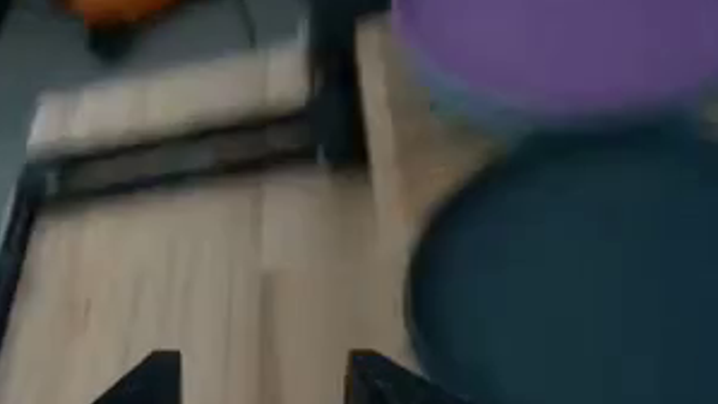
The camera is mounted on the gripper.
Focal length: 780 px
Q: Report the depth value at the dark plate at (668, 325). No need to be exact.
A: It's about 36 centimeters away.
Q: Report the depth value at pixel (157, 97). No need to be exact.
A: It's about 86 centimeters away.
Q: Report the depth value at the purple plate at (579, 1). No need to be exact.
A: It's about 49 centimeters away.
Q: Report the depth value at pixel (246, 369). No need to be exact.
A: It's about 61 centimeters away.
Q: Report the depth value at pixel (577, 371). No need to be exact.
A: It's about 35 centimeters away.
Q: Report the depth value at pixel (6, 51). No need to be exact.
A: It's about 261 centimeters away.
